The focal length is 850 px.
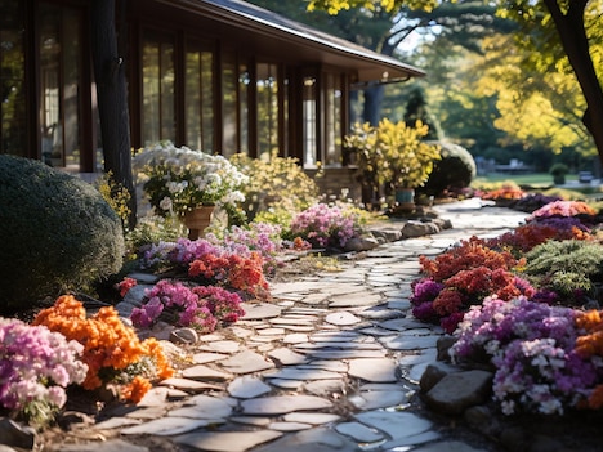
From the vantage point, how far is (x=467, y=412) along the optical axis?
4370mm

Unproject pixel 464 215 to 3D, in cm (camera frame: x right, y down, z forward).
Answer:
(344, -22, 1811)

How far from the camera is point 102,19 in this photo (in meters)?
8.93

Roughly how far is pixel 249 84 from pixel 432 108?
42.3 meters

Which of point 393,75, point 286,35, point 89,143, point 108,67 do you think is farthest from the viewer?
point 393,75

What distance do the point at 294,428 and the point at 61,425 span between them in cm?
118

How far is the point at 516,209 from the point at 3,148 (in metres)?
13.2

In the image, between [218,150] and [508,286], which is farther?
[218,150]

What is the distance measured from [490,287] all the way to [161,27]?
313 inches

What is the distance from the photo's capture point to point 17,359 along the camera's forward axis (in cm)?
417

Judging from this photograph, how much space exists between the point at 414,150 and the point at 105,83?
9.97m

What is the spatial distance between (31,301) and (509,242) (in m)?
5.82

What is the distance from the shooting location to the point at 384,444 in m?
4.06

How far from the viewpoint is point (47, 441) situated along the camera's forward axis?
4.07 meters

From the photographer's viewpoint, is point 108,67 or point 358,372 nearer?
point 358,372

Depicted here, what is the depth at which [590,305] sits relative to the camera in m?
6.76

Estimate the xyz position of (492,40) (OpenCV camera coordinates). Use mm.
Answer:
(6978, -6768, 31292)

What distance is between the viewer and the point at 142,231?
30.5ft

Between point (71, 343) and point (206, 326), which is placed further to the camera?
point (206, 326)

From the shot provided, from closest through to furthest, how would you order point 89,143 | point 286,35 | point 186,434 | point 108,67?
1. point 186,434
2. point 108,67
3. point 89,143
4. point 286,35

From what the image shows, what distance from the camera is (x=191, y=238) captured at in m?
10.4

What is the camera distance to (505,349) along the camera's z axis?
15.0 feet

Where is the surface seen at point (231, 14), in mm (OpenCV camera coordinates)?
(-968, -2913, 11767)
